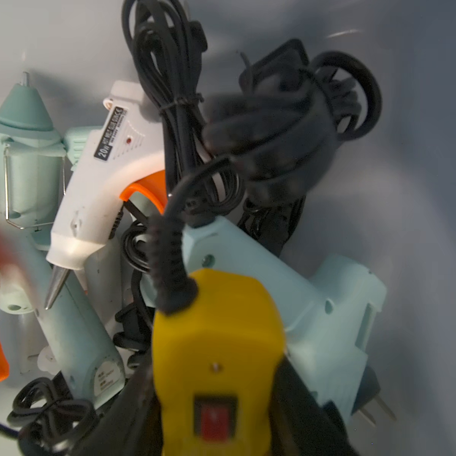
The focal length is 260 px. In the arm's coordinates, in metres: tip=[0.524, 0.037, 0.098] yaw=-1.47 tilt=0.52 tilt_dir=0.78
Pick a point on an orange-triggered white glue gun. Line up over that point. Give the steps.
Orange-triggered white glue gun: at (111, 166)
Where the gripper would land: (219, 367)
Gap right in the picture ~ -0.061 m
Gap up in the picture ~ 0.073 m
Picture right, in the arm's axes = (cos(yaw), sin(yaw)) = (cos(-1.47), sin(-1.47)) = (0.101, -0.995)
Picture up, in the arm's axes = (-sin(yaw), cos(yaw)) = (0.995, 0.101)
Move = gap right * picture right + gap up * picture up = -0.061 * (0.101, -0.995) + 0.073 * (0.995, 0.101) = (0.066, 0.068) m
Goal = tip + move = (0.524, 0.037) + (0.066, 0.068) = (0.590, 0.105) m
Length of the move = sqrt(0.066**2 + 0.068**2) = 0.095 m
Already lined up (within 0.02 m)? 0.095 >= 0.02, so no
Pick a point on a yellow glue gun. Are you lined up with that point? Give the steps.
Yellow glue gun: at (217, 339)
Where the gripper would land: (219, 367)
Gap right in the picture ~ 0.007 m
Gap up in the picture ~ 0.024 m
Picture right, in the arm's axes = (cos(yaw), sin(yaw)) = (cos(-1.47), sin(-1.47)) = (0.101, -0.995)
Picture up, in the arm's axes = (-sin(yaw), cos(yaw)) = (0.995, 0.101)
Move = gap right * picture right + gap up * picture up = 0.007 * (0.101, -0.995) + 0.024 * (0.995, 0.101) = (0.025, -0.005) m
Goal = tip + move = (0.524, 0.037) + (0.025, -0.005) = (0.549, 0.032) m
Length of the move = sqrt(0.025**2 + (-0.005)**2) = 0.025 m
Lined up (within 0.02 m)? 0.025 >= 0.02, so no
